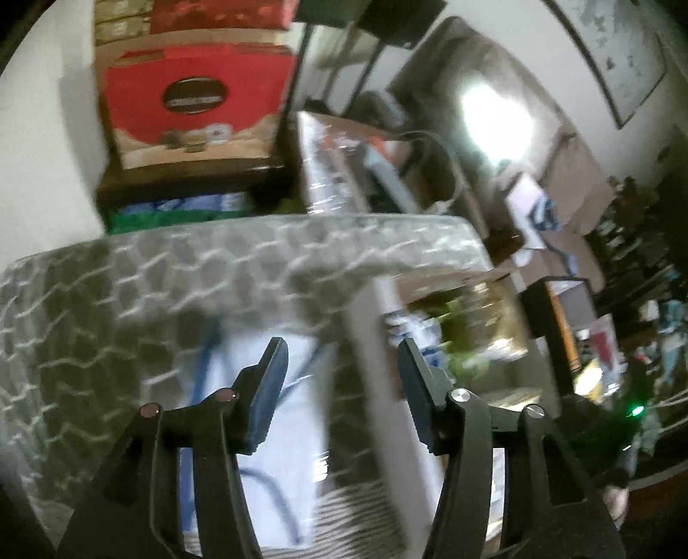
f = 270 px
Prompt: I need to know: is the spot at (291, 356) nearer the camera than the spot at (300, 255) is? (Y/N)
Response: Y

Prompt: The spot at (287, 329) — depth?
Response: Roughly 0.195 meters

Prompt: Estimate the camera's range to the spot at (150, 347).
Response: Roughly 0.149 meters

